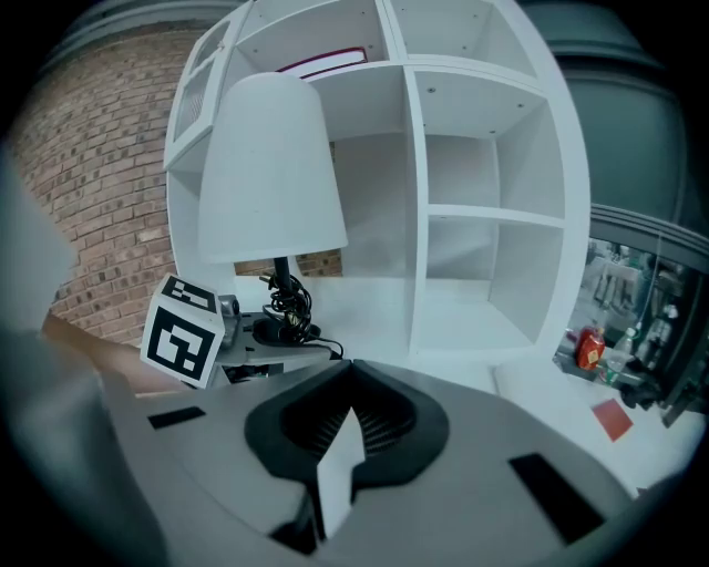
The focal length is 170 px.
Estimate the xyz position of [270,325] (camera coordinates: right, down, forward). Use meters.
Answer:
(-0.109, 0.057, 0.197)

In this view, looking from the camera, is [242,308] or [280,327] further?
[242,308]

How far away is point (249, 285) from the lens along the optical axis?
0.599 meters

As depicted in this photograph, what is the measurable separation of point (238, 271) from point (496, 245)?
982mm

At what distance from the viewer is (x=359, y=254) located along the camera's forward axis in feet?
3.202

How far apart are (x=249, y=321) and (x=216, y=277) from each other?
1.803 feet

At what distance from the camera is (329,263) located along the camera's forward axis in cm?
105.8

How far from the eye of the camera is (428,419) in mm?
47

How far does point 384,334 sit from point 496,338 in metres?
0.246

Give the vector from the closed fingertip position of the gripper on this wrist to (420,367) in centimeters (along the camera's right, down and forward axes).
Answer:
(11.5, 9.3, 14.7)

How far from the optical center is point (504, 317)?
1.136 feet

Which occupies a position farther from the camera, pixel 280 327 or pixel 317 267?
pixel 317 267

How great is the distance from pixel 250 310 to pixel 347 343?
1.165 ft

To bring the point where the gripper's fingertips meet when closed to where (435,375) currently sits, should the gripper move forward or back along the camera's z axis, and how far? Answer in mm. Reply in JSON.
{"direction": "forward", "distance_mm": 124}

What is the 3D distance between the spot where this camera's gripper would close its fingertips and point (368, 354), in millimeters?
210

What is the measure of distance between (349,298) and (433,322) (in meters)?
0.261

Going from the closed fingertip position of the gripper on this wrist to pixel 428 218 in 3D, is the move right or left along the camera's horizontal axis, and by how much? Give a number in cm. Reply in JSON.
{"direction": "right", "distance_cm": 10.9}

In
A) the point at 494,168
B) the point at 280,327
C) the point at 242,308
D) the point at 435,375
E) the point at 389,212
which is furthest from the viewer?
the point at 389,212

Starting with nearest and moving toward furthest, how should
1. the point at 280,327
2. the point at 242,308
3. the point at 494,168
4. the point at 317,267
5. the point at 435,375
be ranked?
1. the point at 280,327
2. the point at 435,375
3. the point at 494,168
4. the point at 242,308
5. the point at 317,267

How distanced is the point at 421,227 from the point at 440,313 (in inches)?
10.76

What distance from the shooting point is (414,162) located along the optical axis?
0.206 metres

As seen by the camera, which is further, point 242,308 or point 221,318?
point 242,308

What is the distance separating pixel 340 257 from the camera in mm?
1103

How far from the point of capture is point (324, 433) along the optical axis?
7.4 cm

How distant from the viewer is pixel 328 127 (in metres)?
0.336

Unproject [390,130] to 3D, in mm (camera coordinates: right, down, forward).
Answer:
(93, -408, 356)

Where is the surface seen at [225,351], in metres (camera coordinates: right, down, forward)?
(-0.118, 0.064, 0.122)
